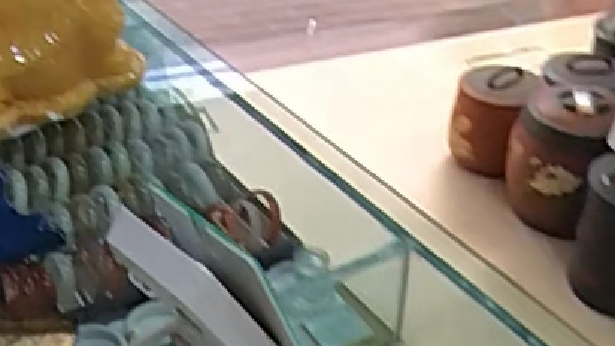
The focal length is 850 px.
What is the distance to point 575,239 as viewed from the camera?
6.895 feet

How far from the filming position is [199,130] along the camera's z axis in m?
1.071

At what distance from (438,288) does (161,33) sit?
0.551 metres

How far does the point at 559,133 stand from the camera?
2.192 meters

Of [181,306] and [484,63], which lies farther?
[484,63]

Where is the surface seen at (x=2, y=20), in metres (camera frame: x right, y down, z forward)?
(-0.320, -0.161, 0.873)

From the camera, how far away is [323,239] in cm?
90.1

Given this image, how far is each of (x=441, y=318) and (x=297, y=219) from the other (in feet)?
0.671

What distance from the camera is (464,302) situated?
777 mm

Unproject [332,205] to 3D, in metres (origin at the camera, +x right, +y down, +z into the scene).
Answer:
(0.025, 0.033, 0.880)

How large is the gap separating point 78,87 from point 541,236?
1.466 meters

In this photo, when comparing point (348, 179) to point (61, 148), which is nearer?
point (348, 179)

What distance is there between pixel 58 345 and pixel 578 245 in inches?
66.03

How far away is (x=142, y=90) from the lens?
3.577ft

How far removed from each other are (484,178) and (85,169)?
161.6cm

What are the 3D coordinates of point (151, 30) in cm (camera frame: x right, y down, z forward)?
(-21.0, -19.3, 114.0)

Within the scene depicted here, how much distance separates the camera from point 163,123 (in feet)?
3.512

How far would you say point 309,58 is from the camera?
2.966 meters

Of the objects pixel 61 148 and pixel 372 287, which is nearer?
pixel 372 287

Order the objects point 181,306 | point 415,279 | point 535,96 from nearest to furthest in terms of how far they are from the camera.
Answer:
point 181,306, point 415,279, point 535,96

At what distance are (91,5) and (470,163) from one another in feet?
5.464

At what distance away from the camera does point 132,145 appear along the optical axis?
40.58 inches

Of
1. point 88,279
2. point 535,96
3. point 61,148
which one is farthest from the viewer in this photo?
point 535,96
